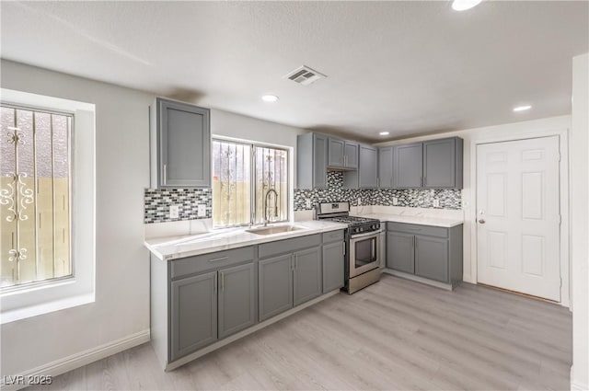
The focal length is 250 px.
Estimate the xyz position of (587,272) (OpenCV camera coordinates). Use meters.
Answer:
(1.92, 0.51, 1.66)

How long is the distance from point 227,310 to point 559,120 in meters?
4.26

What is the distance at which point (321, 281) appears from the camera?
3025mm

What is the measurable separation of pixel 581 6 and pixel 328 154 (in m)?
2.56

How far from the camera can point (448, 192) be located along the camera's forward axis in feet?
12.9

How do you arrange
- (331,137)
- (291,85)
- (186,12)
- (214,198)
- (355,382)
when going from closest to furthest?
(186,12) → (355,382) → (291,85) → (214,198) → (331,137)

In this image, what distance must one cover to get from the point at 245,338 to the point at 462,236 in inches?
132

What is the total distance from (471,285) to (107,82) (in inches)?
191

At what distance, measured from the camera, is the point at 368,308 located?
9.53 ft

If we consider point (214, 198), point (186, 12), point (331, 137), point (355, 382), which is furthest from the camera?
point (331, 137)

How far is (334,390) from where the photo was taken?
173 cm

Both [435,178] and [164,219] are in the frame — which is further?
[435,178]

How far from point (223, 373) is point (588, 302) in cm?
255

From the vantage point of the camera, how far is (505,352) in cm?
211

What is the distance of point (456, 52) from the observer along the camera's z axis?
163 cm

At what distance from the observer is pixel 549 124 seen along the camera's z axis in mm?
3072

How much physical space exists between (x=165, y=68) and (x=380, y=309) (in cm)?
311

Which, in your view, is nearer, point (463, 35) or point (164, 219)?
point (463, 35)

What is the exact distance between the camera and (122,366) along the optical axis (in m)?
1.96

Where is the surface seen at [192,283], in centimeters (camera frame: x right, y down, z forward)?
(-80, 69, 198)

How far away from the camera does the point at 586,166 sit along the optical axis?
1.65 metres

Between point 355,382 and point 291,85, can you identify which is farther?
point 291,85

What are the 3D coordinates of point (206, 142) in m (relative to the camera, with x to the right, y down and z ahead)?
(-0.83, -0.50, 2.39)
